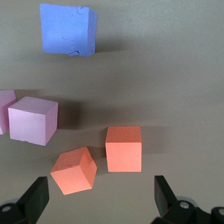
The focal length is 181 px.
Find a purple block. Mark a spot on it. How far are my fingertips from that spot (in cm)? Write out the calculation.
Where the fingertips would meet: pixel (101, 178), depth ~ 16.4 cm
Purple block: pixel (68, 30), depth ~ 23.1 cm
Forward = object depth - fingertip depth = 23.1 - 16.4 = 6.7 cm
Right of the fingertips ~ -4.6 cm
Down from the fingertips ~ -16.6 cm
Straight-line distance = sqrt(forward**2 + right**2 + down**2) = sqrt(6.7**2 + (-4.6)**2 + (-16.6)**2) = 18.5 cm
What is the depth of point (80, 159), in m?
0.33
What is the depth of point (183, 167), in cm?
37.9
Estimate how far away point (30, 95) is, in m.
0.34
